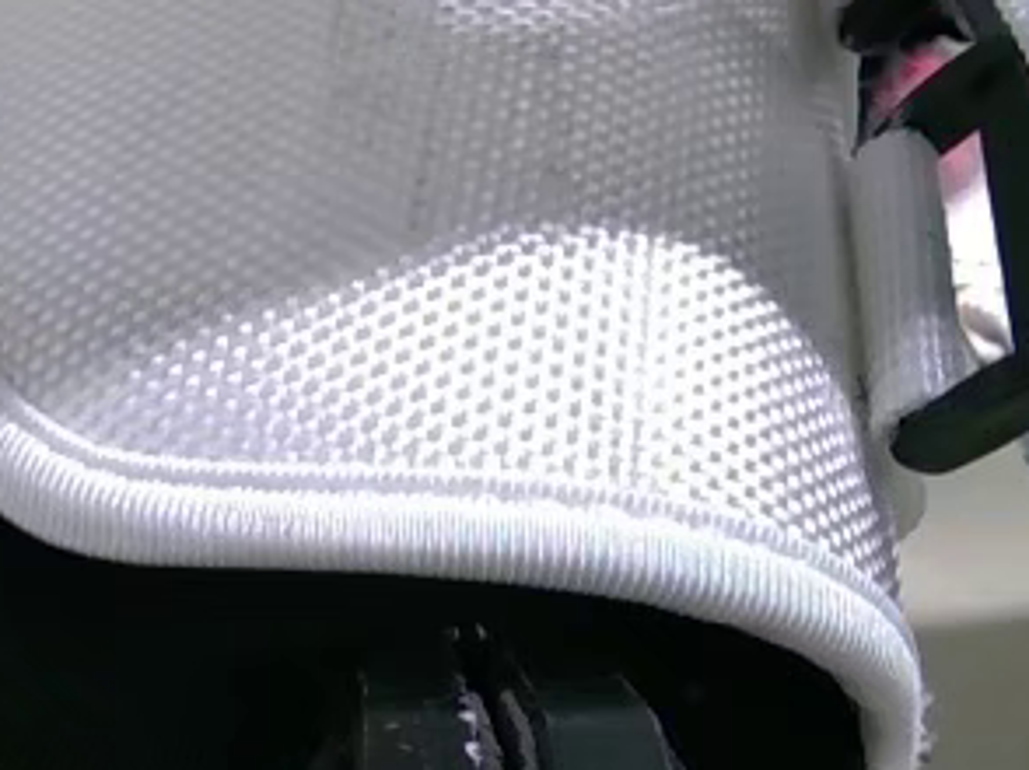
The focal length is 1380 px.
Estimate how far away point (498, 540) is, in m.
0.081
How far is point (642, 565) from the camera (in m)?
0.087
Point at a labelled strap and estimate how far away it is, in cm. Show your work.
Position in the image: (904, 267)
Edge pixels: (897, 131), (923, 403)
Span in the image = √((923 − 897)² + (403 − 131)²) = 273 px
True span ≈ 2.0 cm
Depth = focal length × true span / span in the image = 1380 × 2.0 / 273 = 10.1 cm
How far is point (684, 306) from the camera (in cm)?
8.7
